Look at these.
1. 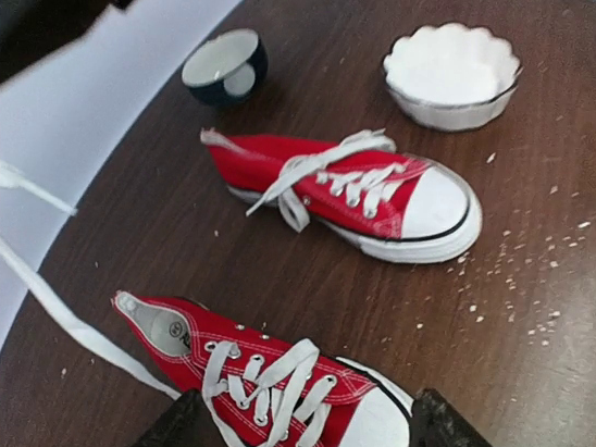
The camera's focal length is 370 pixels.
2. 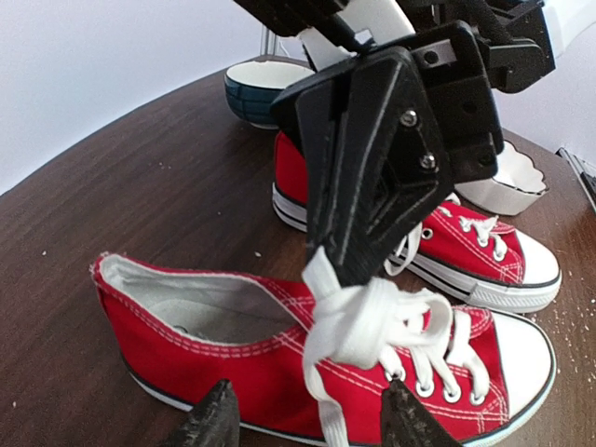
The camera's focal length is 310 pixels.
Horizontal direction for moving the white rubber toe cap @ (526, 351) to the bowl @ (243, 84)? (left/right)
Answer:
Left
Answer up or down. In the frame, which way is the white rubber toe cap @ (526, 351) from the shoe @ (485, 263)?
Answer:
Down
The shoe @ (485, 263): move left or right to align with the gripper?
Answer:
Left
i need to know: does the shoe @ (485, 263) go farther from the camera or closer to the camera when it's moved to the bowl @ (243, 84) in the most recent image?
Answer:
Farther
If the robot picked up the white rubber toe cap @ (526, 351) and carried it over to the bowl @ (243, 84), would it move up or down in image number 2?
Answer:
Up
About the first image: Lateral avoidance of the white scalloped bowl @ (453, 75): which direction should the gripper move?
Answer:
Left
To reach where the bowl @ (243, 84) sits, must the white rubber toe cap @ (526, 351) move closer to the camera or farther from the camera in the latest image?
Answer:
Farther
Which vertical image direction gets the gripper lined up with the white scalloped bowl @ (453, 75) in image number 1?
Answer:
Up
